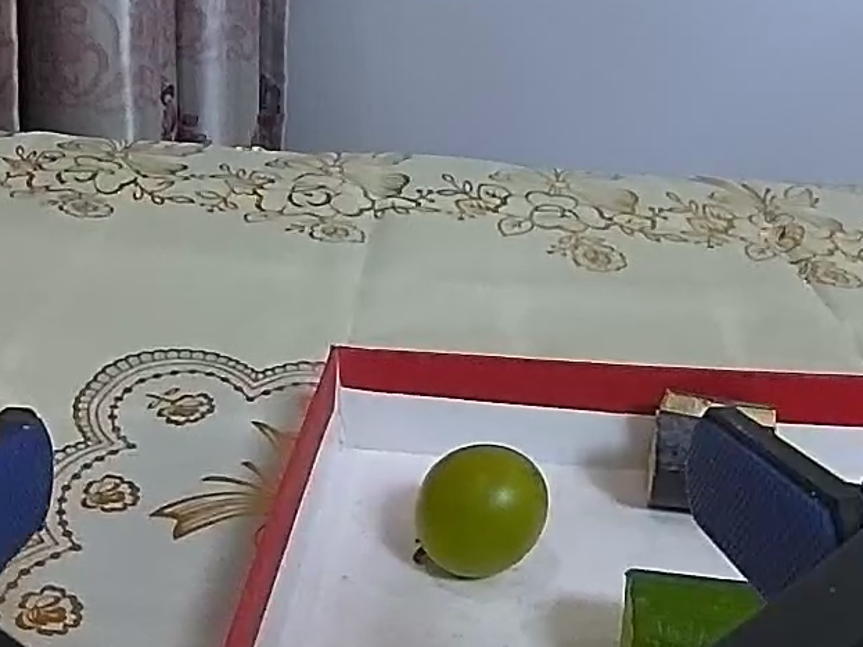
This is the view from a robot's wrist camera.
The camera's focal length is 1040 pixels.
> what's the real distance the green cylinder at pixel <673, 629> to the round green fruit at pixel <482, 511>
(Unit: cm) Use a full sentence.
The real-world distance between the green cylinder at pixel <673, 629> and the round green fruit at pixel <482, 511> is approximately 6.2cm.
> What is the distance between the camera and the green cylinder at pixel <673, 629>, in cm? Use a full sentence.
The green cylinder at pixel <673, 629> lies at roughly 20.1cm from the camera.
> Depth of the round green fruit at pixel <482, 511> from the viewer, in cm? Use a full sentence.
From the viewpoint of this photo, the round green fruit at pixel <482, 511> is 24.8cm away.
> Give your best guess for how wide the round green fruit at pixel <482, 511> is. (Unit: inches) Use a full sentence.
The real-world width of the round green fruit at pixel <482, 511> is close to 1.3in.
